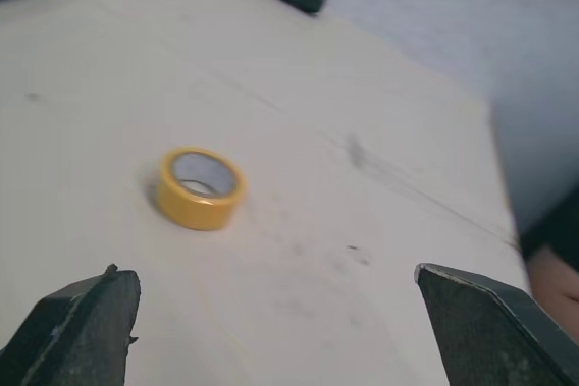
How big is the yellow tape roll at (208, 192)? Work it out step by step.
Real size ≈ 3.9 cm
Endpoints: (161, 177), (238, 202)
Size in the image = √((238 − 161)² + (202 − 177)²) = 81 px
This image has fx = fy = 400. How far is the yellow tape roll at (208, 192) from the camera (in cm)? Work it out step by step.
Distance = focal length × real size / size in the image = 400 × 3.9 / 81 = 19.3 cm
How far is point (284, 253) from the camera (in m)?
0.209
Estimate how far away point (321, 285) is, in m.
0.201
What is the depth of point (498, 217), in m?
0.334
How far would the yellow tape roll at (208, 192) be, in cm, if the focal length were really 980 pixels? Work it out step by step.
Distance = focal length × real size / size in the image = 980 × 3.9 / 81 = 47.2 cm
